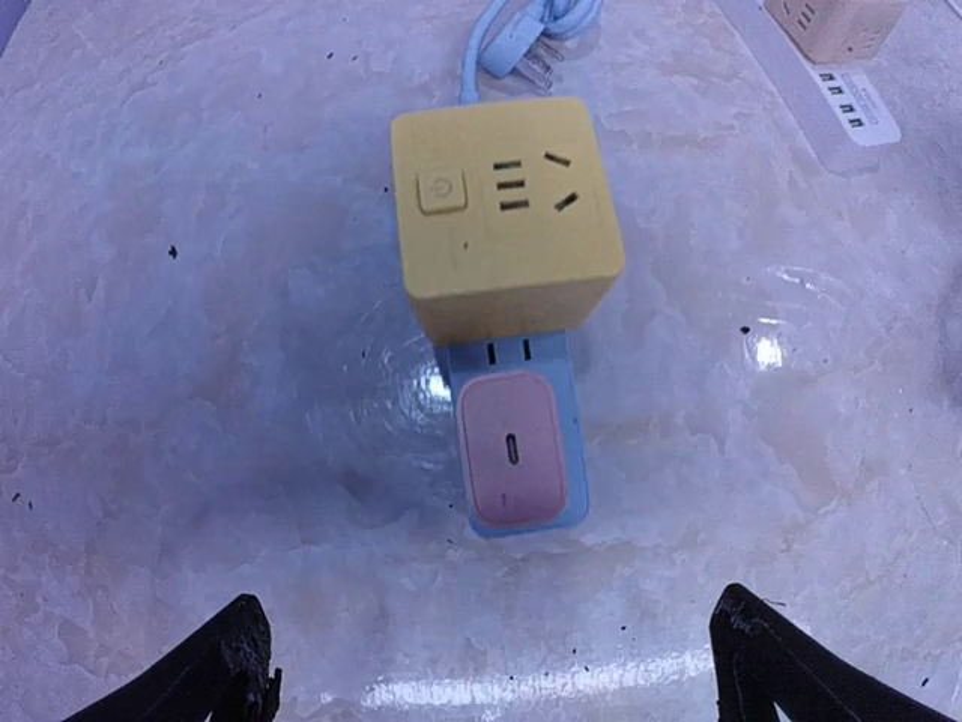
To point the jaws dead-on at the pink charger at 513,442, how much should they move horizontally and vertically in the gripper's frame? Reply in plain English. 0.7 cm to the right and 0.5 cm up, then it's aligned.
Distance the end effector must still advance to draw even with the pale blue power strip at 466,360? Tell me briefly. 10.9 cm from the fingertips.
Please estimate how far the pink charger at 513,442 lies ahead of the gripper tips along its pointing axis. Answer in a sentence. The pink charger at 513,442 is 5.6 cm ahead.
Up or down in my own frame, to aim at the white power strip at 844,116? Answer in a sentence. That's a move up.
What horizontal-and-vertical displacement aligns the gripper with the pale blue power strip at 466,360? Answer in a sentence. Move 0.6 cm to the left and 0.4 cm up to align with the pale blue power strip at 466,360.
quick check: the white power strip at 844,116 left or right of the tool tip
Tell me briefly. Right, that's it.
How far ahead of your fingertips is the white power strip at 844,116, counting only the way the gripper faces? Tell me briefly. 18.6 cm.
